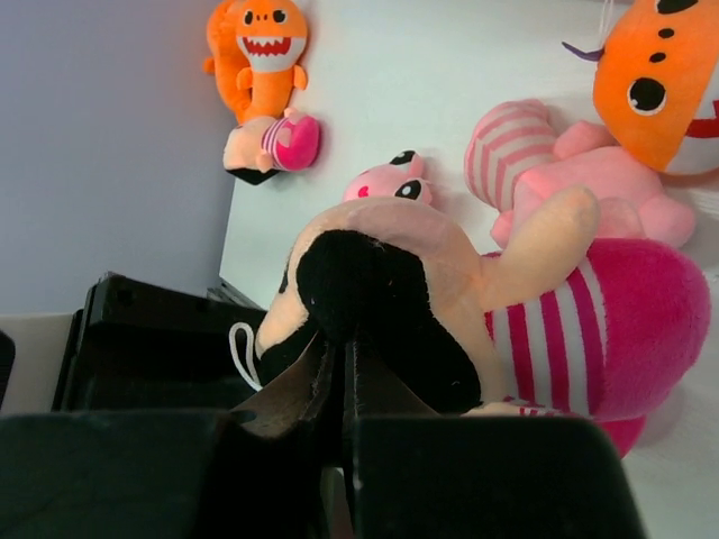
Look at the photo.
Camera-to-point (551, 272) range in centimeters? Just the number.
=> 15.5
What's the z-distance of point (661, 416) from the camera in centimeters? Just the number.
=> 32.3
At what distance from the camera does point (84, 345) appear in centimeters? Just the number.
=> 18.2
Find out if point (322, 147) is farther than 90 centimetres from the camera
Write 1 for yes and 0 for no.
=> 0
Say how far point (322, 147) is from point (551, 272). Give it in centimeters. Just the number.
=> 56.7
